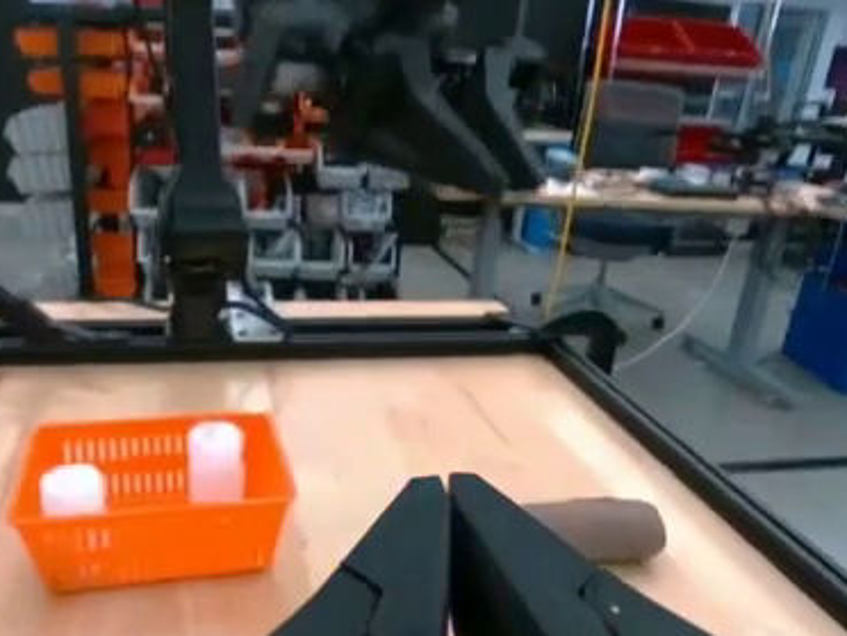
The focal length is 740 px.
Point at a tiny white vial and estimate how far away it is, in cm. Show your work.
Position in the image: (71, 486)
Edges: (42, 492), (105, 487)
Apparent size = sqrt((105 - 42)**2 + (492 - 487)**2) = 63 px
Physical size ~ 3.2 cm
Distance from the camera = focal length * physical size / apparent size = 740 * 3.2 / 63 = 37.6 cm
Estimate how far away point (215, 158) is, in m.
0.65
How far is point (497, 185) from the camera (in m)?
0.31
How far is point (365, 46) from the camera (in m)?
0.30
